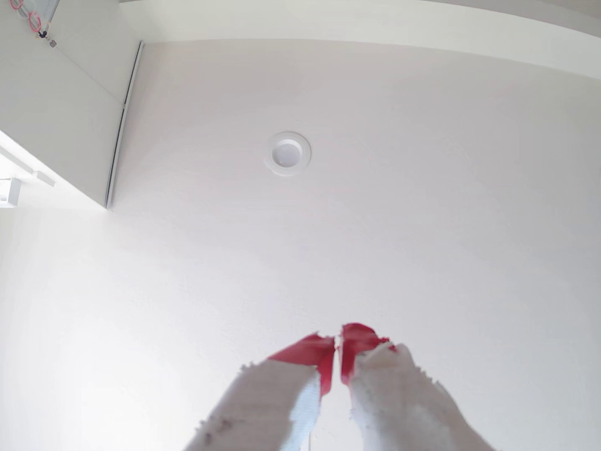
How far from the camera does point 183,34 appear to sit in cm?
129.4

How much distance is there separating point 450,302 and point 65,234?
0.986m

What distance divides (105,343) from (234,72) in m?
0.774

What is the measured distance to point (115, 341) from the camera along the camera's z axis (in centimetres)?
116.9

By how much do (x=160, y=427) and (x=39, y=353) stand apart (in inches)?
15.77

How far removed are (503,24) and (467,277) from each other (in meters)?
0.637

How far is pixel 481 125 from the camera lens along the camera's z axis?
121.2 cm

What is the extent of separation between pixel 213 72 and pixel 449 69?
2.046 feet

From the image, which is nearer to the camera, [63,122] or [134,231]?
[63,122]

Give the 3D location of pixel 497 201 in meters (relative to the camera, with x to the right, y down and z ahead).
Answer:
(0.475, -0.059, 1.166)

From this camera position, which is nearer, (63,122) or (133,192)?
(63,122)

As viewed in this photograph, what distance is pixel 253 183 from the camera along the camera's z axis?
4.021 ft

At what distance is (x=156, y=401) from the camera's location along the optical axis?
1.129 m

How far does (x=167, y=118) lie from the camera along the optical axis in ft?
4.229

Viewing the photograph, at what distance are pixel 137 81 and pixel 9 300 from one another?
2.369 ft

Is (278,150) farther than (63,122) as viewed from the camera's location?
Yes

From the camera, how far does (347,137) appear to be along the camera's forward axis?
123.1cm

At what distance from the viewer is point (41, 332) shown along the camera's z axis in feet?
3.917

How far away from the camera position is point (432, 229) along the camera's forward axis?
3.816 feet

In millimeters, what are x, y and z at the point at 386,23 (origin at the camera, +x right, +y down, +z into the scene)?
(216, -509, 1186)

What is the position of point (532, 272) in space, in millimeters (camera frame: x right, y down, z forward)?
(558, 110, 1121)
